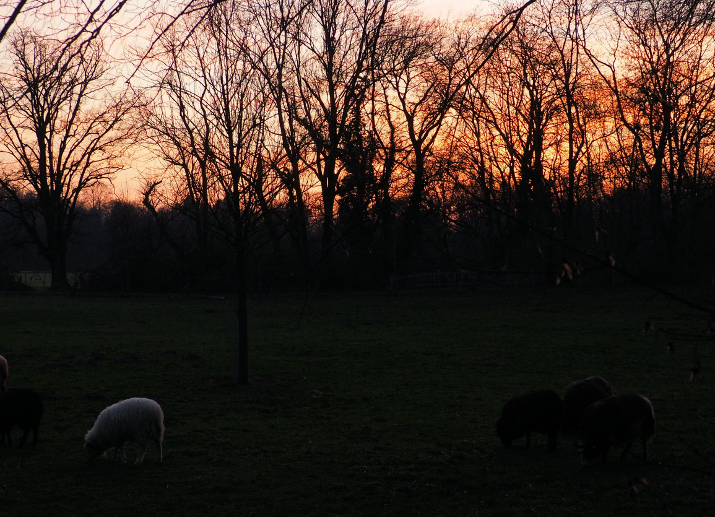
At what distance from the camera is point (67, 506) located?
6712 millimetres

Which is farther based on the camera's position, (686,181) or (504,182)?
(686,181)

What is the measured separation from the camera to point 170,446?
899 centimetres

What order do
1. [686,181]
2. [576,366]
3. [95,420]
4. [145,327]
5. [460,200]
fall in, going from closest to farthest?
[460,200], [686,181], [95,420], [576,366], [145,327]

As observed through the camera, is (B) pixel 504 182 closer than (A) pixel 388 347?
Yes

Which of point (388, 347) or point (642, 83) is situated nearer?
point (642, 83)

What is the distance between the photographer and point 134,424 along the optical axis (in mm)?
8031

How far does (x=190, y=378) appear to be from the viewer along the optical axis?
13.5 m

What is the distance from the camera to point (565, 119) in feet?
27.2

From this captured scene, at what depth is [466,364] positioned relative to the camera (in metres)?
15.3

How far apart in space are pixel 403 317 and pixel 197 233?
15695mm

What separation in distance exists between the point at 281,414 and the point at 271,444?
5.85ft

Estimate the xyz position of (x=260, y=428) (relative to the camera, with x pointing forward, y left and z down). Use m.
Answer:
(10.02, 1.43, 2.51)

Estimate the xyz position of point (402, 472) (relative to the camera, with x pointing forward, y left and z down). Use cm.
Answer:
(768, -49, 240)

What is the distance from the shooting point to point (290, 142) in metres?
4.72

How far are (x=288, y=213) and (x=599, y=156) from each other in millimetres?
3498

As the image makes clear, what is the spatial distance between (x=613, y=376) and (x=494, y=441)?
5.57 metres

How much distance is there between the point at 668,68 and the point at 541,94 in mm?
2548

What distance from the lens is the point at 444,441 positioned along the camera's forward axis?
29.6 feet

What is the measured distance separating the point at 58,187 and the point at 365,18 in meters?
36.4

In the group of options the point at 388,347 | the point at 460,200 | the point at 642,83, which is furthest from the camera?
the point at 388,347

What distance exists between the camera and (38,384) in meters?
12.8

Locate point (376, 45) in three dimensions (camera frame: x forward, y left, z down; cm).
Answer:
(333, -9, -105)
